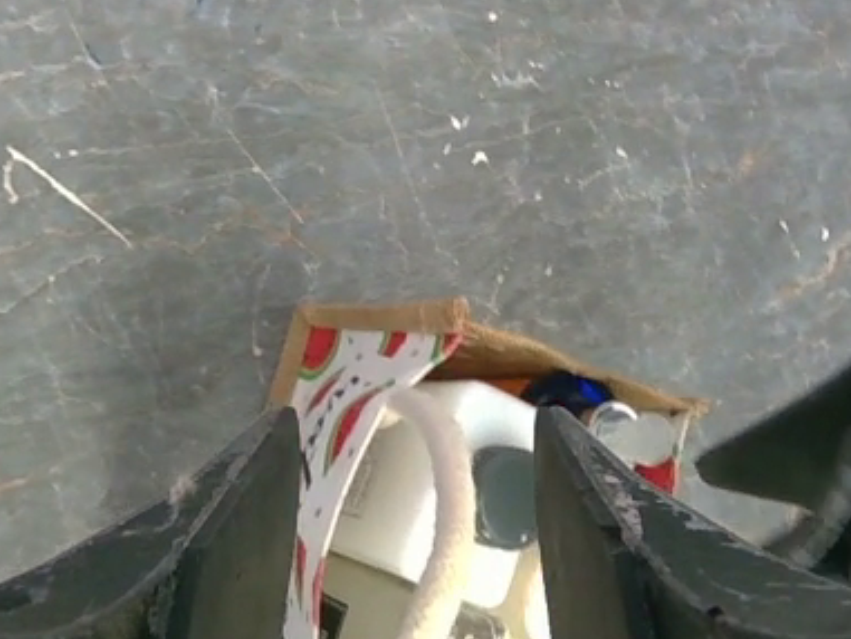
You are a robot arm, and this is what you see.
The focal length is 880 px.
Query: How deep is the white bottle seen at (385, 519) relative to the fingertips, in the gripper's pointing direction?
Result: 58 millimetres.
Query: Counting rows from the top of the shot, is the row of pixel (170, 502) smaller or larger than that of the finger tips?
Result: Larger.
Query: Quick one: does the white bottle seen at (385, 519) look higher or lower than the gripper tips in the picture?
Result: Lower.
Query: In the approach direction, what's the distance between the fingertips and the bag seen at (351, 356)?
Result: 143 millimetres.
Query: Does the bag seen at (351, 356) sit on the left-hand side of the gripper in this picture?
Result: Yep.
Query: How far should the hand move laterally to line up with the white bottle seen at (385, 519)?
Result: Left by 12 millimetres.
